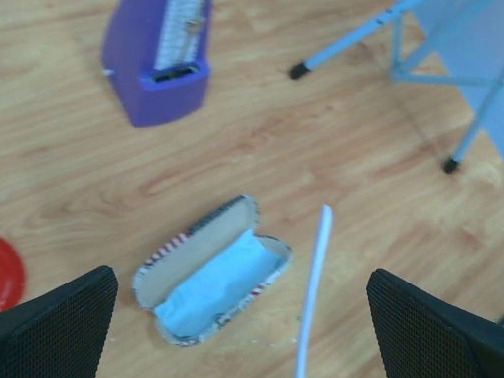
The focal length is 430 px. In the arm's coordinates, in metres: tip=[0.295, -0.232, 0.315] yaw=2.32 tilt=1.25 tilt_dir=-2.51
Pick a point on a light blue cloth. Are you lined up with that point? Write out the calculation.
Light blue cloth: at (226, 279)
Spot straight below the gripper: (140, 340)
Offset right in the image ≈ 0.082 m
Offset up in the image ≈ 0.066 m
Image right, in the arm's axes = (cos(yaw), sin(yaw)) = (cos(2.32), sin(2.32)) = (-0.681, 0.732)
Image up, in the arm's axes = (-sin(yaw), cos(yaw)) = (-0.732, -0.681)
Move = offset right × image right + offset up × image up = 0.082 × (-0.681, 0.732) + 0.066 × (-0.732, -0.681) = (-0.104, 0.015) m
Goal = tip + move = (0.295, -0.232) + (-0.104, 0.015) = (0.191, -0.217) m
Distance to move = √((-0.104)² + 0.015²) = 0.105 m
Lined up (within 0.02 m)? 0.105 ≥ 0.02, so no
